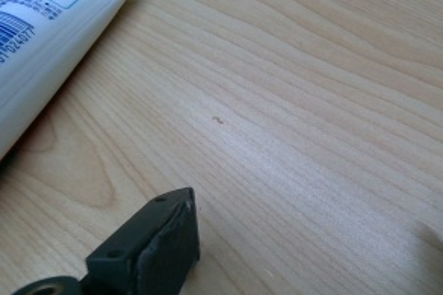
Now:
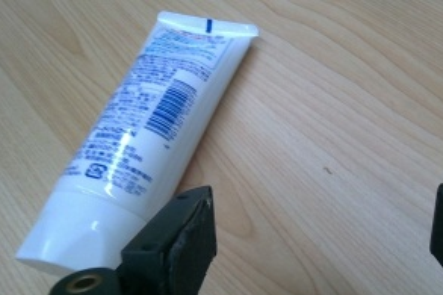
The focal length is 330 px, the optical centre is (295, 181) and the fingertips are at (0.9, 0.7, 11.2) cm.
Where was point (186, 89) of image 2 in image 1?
[15, 24]
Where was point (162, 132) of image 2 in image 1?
out of view
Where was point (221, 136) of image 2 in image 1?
[86, 93]
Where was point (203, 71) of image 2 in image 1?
[49, 8]
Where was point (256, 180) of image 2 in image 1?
[125, 139]
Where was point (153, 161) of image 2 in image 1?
out of view
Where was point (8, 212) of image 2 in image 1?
out of view
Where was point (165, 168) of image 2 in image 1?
out of view
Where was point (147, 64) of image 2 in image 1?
out of view
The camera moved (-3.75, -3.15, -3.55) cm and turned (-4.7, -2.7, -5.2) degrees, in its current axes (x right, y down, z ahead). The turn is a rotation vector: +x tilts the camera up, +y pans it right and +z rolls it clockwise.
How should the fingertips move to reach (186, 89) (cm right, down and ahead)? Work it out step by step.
Match in image 1: (15, 24)
Lens distortion: small
With the camera's turn undone = (15, 24) rotated by (4.7, 2.7, 5.2) degrees = (45, -29)
Parallax in x = 45 - 186 = -141 px
Pixels from centre = 45 - 295 = -250 px
Depth = (focal length * move right - pixels from centre * move ahead) / parallax = (330 * (-3.75) - (-250) * (-3.55)) / (-141) = (-1237.5 - 887.5) / (-141) = -2125 / (-141) = 15.1 cm
Right of the camera = (x - centre x) * depth / focal length = (186 - 295) * 15.1 / 330 = -5.0 cm
Down from the camera = (y - centre y) * depth / focal length = (89 - 181) * 15.1 / 330 = -4.2 cm
Offset = (right, down, depth) - fingertips = (-5.0, -4.2, 15.1) - (0.9, 0.7, 11.2) = (-5.9, -4.9, 3.9) cm
Between the fingers? no
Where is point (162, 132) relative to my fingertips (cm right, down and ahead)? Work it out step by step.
Match in image 1: out of view, so can't triangulate
Depth ~ 13.7 cm
Right of the camera = (x - centre x) * depth / focal length = (162 - 295) * 13.7 / 330 = -5.5 cm
Down from the camera = (y - centre y) * depth / focal length = (132 - 181) * 13.7 / 330 = -2.0 cm
Offset = (right, down, depth) - fingertips = (-5.5, -2.0, 13.7) - (0.9, 0.7, 11.2) = (-6.4, -2.7, 2.5) cm
Between the fingers? no
